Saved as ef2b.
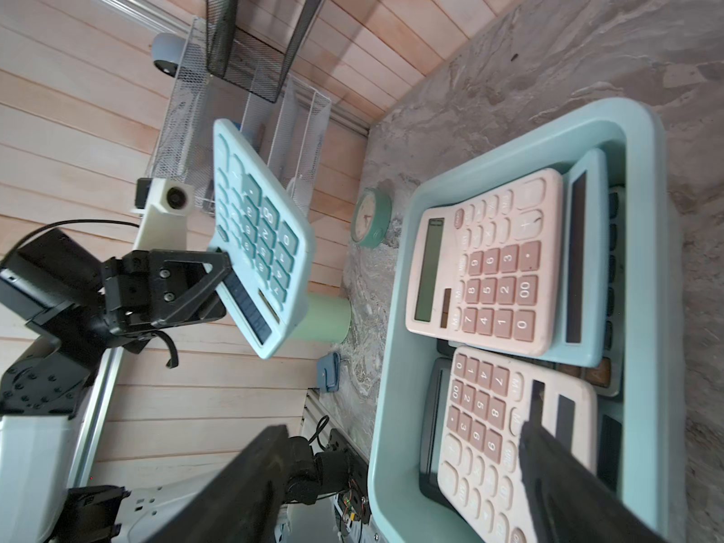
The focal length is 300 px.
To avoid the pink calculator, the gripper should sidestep left.
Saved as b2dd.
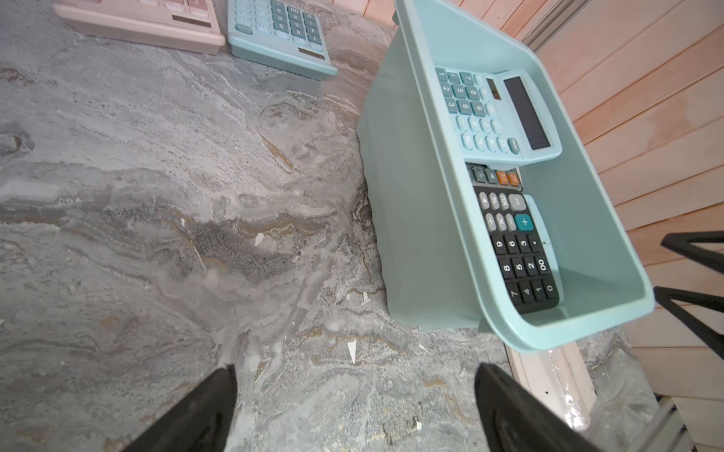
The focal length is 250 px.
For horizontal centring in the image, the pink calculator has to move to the right.
